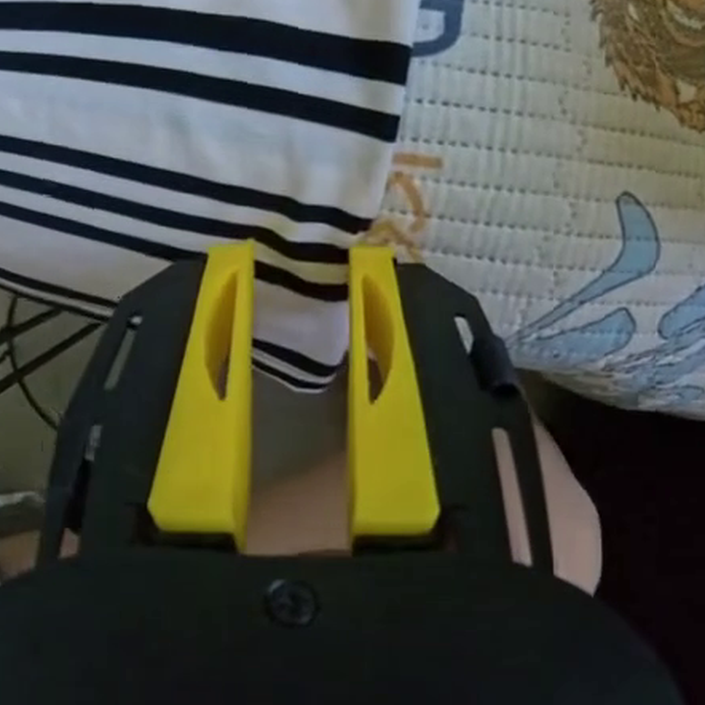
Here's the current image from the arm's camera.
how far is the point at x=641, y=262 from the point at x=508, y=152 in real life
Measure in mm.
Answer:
63 millimeters
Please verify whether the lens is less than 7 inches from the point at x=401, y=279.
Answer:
yes
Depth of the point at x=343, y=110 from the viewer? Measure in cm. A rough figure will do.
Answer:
12 centimeters
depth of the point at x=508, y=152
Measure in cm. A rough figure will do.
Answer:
12 centimeters
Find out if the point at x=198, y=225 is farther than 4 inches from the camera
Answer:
yes
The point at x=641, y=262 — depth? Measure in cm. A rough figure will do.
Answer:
14 centimeters
